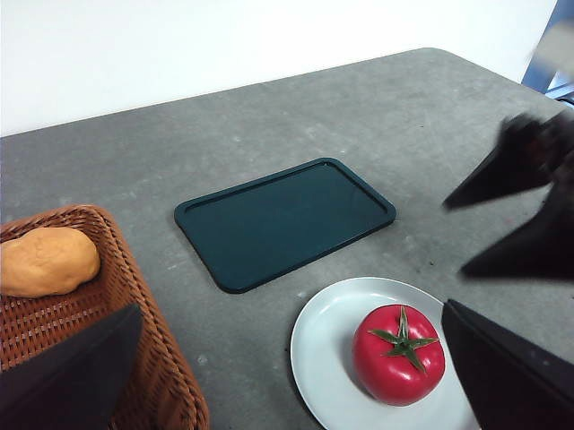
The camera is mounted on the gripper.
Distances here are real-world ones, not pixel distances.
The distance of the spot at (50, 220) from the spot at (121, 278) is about 111 millimetres.
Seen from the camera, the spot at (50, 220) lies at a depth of 420 millimetres.
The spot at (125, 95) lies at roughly 704 millimetres from the camera.
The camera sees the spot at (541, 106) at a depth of 896 millimetres.
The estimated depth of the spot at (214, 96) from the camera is 789 millimetres.
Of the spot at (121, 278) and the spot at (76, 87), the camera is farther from the spot at (76, 87).
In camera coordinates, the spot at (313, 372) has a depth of 383 millimetres.
